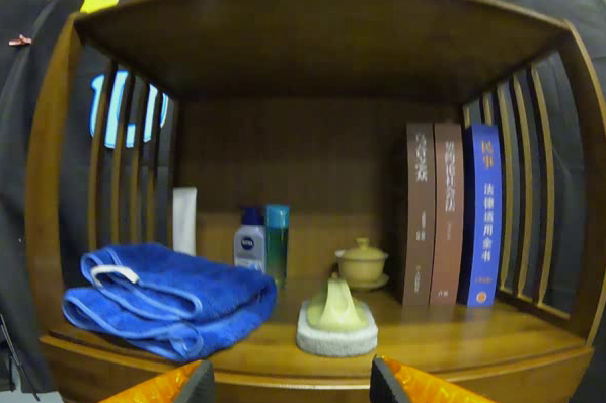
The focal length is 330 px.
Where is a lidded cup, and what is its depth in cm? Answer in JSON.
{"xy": [362, 264], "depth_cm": 47.8}
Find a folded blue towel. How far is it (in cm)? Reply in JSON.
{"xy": [166, 297], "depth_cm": 28.3}
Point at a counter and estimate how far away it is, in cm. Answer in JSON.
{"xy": [450, 348], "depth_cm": 26.6}
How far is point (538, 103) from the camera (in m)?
0.301
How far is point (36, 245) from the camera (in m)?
0.243
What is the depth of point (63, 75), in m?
0.237
